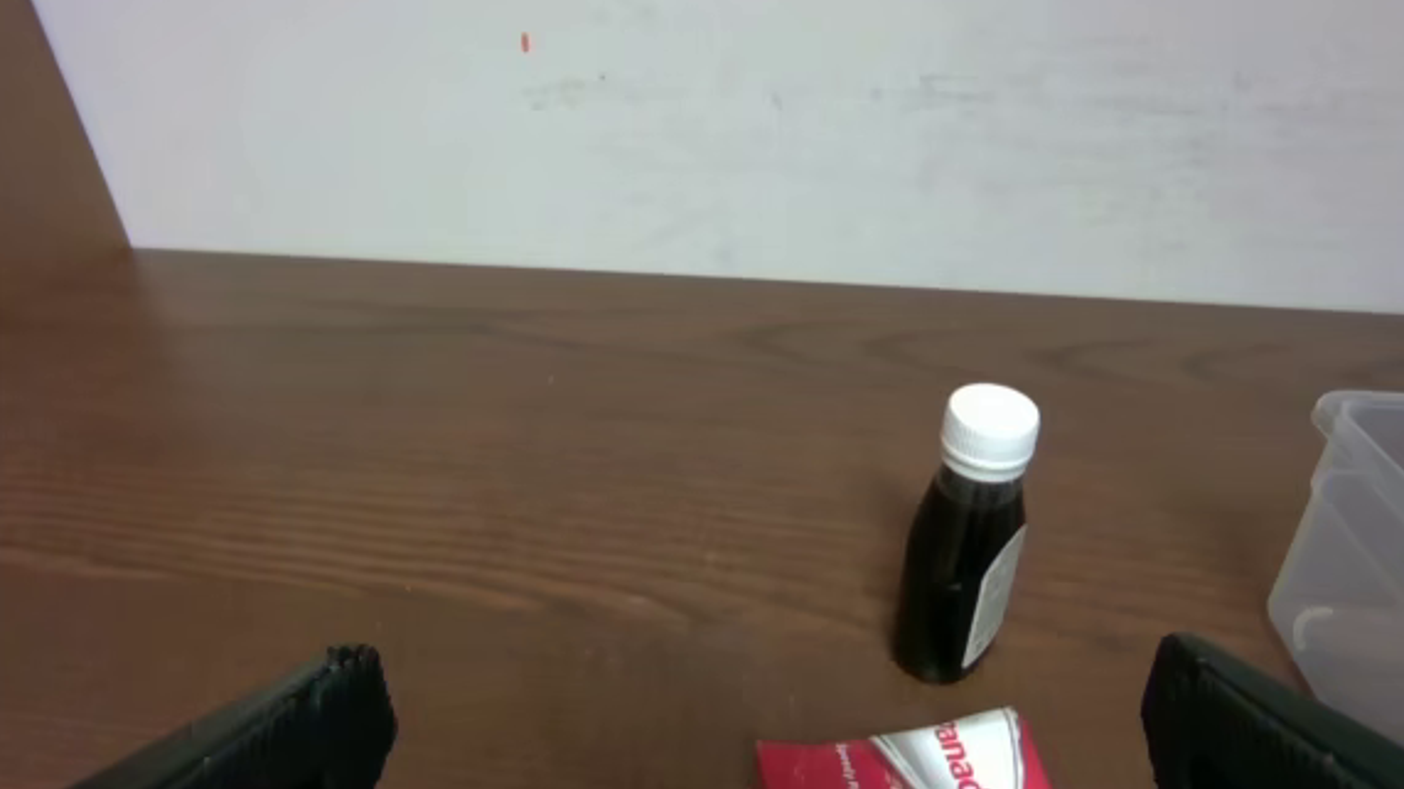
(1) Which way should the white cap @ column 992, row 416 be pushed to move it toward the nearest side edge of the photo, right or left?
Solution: Right
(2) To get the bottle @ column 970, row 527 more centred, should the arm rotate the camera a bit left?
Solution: No
